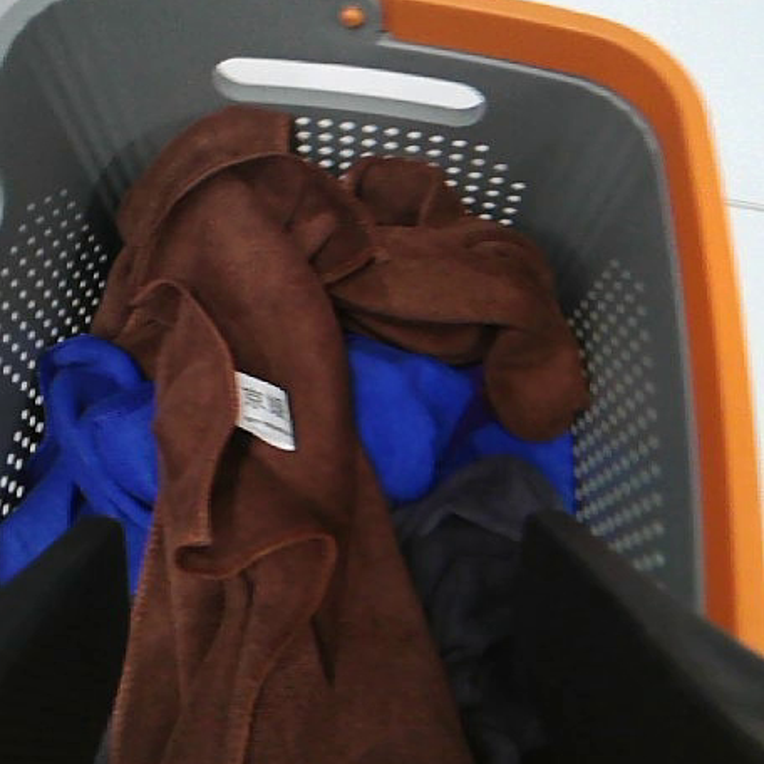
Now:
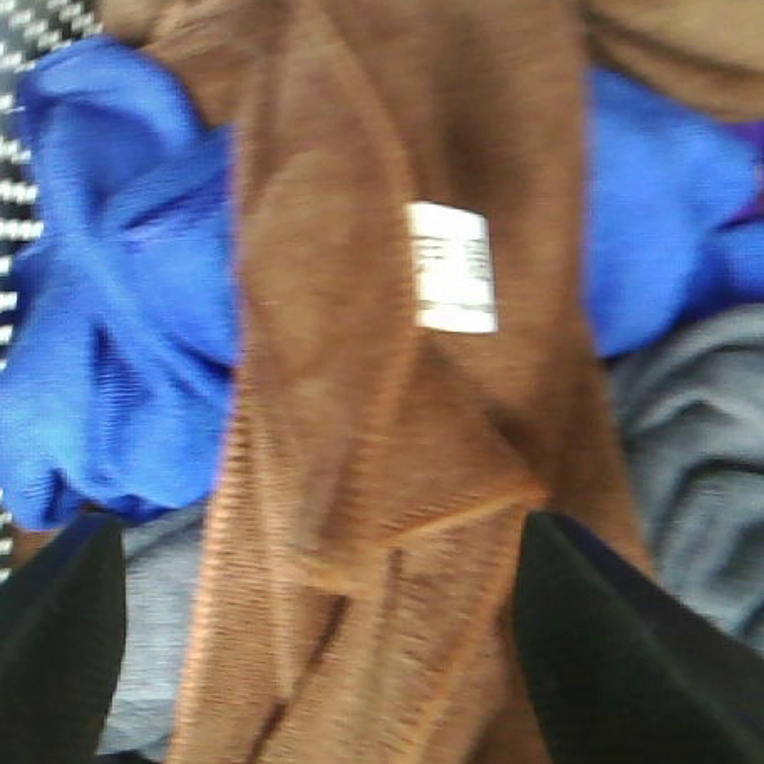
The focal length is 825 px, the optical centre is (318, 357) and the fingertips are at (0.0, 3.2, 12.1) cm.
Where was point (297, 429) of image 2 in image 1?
[182, 503]
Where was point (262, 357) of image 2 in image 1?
[165, 468]
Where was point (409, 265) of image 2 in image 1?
[236, 401]
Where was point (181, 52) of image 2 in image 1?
[132, 341]
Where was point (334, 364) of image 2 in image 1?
[199, 459]
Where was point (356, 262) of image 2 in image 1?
[211, 409]
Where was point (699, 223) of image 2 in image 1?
[437, 415]
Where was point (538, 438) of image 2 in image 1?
[334, 519]
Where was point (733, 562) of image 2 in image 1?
[478, 608]
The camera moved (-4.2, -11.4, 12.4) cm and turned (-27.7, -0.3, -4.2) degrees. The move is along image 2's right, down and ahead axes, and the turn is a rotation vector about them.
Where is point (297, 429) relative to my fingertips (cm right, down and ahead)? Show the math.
In image 1: (182, 503)
Lens distortion: small
With the camera's turn undone = (182, 503) rotated by (27.7, 0.3, 4.2) degrees = (186, 84)
Disparity in y = 84 - 429 = -345 px
Pixels from centre = 84 - 357 = -273 px
Depth = (focal length * move down - pixels from centre * move ahead) / disparity = (825 * (-11.4) - (-273) * 12.4) / (-345) = (-9405 - (-3385.2)) / (-345) = -6019.8 / (-345) = 17.4 cm
Right of the camera = (x - centre x) * depth / focal length = (297 - 318) * 17.4 / 825 = -0.4 cm
Down from the camera = (y - centre y) * depth / focal length = (429 - 357) * 17.4 / 825 = 1.5 cm
From the fingertips = (right, down, depth) - fingertips = (-0.4, 1.5, 17.4) - (0.0, 3.2, 12.1) = (-0.4, -1.7, 5.3) cm
Between the fingers? no
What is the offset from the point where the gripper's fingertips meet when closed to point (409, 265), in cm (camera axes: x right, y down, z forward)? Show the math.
In image 1: (236, 401)
Lens distortion: small
With the camera's turn undone = (236, 401) rotated by (27.7, 0.3, 4.2) degrees = (245, -28)
Disparity in y = -28 - 265 = -293 px
Pixels from centre = -28 - 357 = -385 px
Depth = (focal length * move down - pixels from centre * move ahead) / disparity = (825 * (-11.4) - (-385) * 12.4) / (-293) = (-9405 - (-4774)) / (-293) = -4631 / (-293) = 15.8 cm
Right of the camera = (x - centre x) * depth / focal length = (409 - 318) * 15.8 / 825 = 1.7 cm
Down from the camera = (y - centre y) * depth / focal length = (265 - 357) * 15.8 / 825 = -1.8 cm
From the fingertips = (right, down, depth) - fingertips = (1.7, -1.8, 15.8) - (0.0, 3.2, 12.1) = (1.7, -5.0, 3.7) cm
Between the fingers? no
